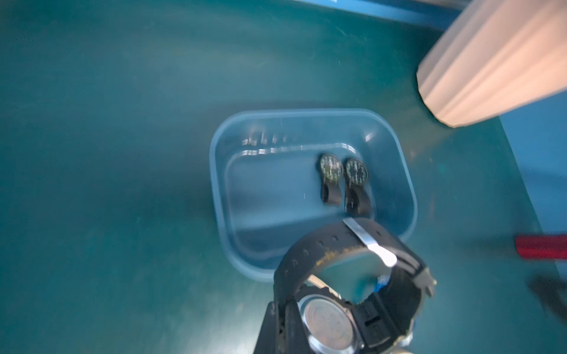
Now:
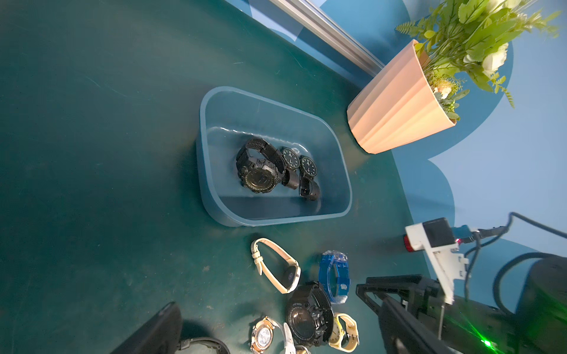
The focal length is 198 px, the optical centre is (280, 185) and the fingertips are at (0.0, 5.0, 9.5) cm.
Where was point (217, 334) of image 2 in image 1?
out of view
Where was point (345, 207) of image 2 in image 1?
[408, 224]
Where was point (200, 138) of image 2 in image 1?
[211, 189]
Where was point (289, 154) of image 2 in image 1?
[329, 162]
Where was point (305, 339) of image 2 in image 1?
out of view
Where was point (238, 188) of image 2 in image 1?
[263, 220]
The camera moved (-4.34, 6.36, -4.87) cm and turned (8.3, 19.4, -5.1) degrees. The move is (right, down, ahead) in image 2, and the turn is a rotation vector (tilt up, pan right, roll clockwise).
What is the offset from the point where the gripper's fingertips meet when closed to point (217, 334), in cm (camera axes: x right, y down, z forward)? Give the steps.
In image 1: out of view, so can't triangulate
Depth ≈ 21.7 cm
Right of the camera ≈ -6.9 cm
Down from the camera ≈ 15.3 cm
From the fingertips = (right, down, depth) - fingertips = (-6.9, 15.3, 21.7) - (0.0, 5.0, 9.5) = (-6.9, 10.3, 12.2) cm
Would closing now pinch that exact spot? no
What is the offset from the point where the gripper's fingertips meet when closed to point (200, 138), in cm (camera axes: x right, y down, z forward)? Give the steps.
In image 1: (211, 189)
Lens distortion: small
With the camera's turn undone = (211, 189) rotated by (-8.3, -19.4, 5.1) degrees = (119, 211)
Shift in x = 119 - 200 = -81 px
Pixels from centre = 119 - 280 = -161 px
Depth = (focal length · move right - pixels from centre · move ahead) / shift = (198 · (-4.34) - (-161) · (-4.87)) / (-81) = (-859.32 - 784.07) / (-81) = -1643.39 / (-81) = 20.3 cm
Right of the camera ≈ -8.1 cm
Down from the camera ≈ -4.5 cm
From the fingertips = (right, down, depth) - fingertips = (-8.1, -4.5, 20.3) - (0.0, 5.0, 9.5) = (-8.1, -9.5, 10.8) cm
Would closing now pinch that exact spot? no
